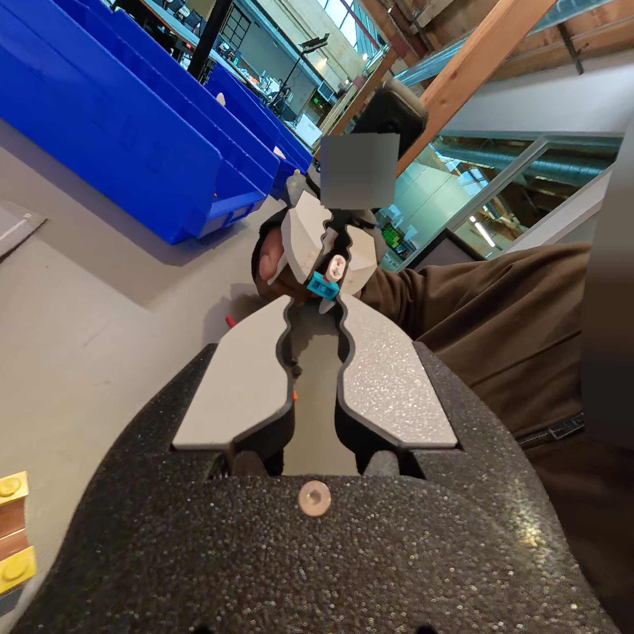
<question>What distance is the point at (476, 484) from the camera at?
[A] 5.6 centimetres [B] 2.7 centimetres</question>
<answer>[A]</answer>
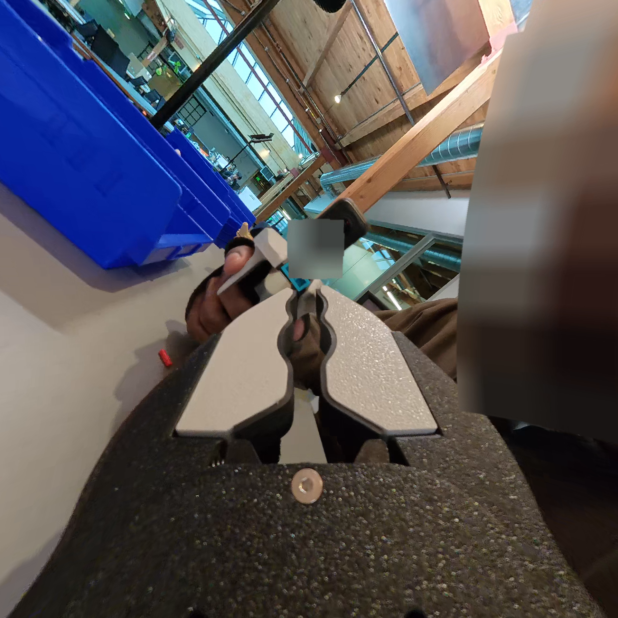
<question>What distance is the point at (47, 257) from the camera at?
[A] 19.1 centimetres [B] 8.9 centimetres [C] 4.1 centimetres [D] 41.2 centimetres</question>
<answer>[A]</answer>
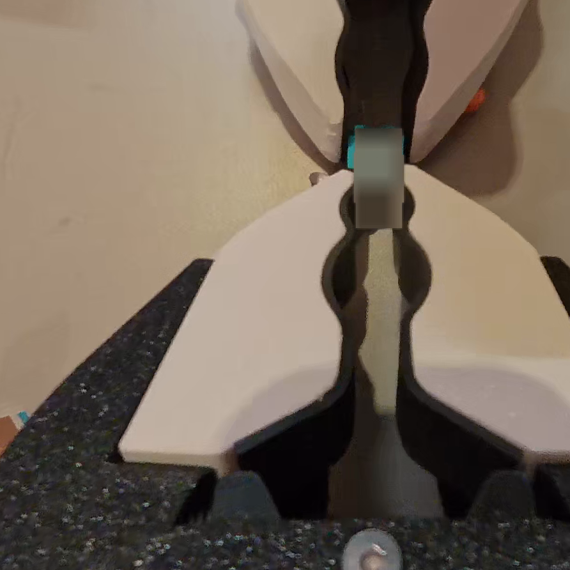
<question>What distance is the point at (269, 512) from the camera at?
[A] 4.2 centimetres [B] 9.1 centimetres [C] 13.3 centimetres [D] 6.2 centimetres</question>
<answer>[D]</answer>
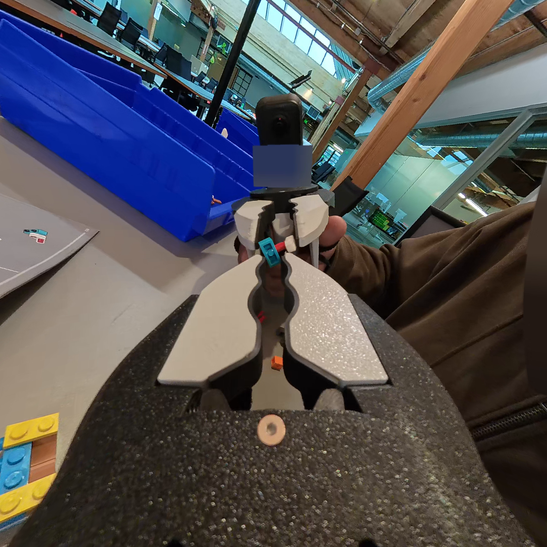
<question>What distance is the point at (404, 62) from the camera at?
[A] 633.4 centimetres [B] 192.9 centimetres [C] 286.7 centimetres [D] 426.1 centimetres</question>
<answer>[D]</answer>
